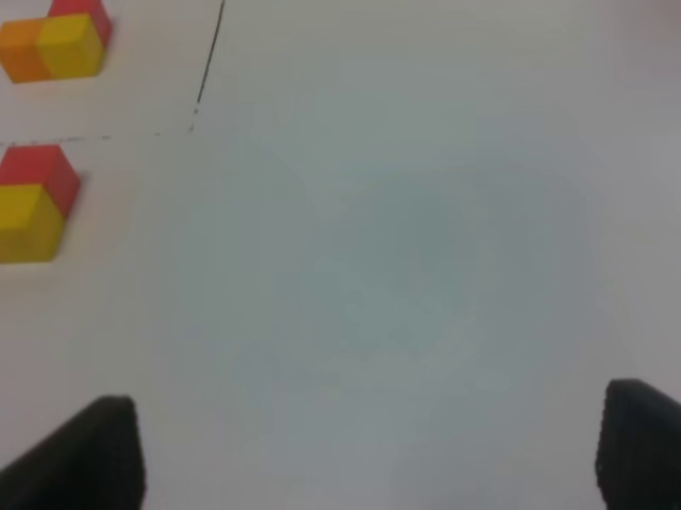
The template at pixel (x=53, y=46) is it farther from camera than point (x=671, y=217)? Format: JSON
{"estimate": true}
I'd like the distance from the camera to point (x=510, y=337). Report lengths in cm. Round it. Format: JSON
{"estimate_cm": 38}
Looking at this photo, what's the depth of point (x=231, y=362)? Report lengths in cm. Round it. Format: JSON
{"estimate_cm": 39}
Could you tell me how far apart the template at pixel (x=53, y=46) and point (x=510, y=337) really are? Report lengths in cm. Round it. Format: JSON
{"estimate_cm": 43}
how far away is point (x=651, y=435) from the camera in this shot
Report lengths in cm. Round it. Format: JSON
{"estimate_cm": 10}
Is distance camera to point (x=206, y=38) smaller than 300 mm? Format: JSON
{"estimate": false}
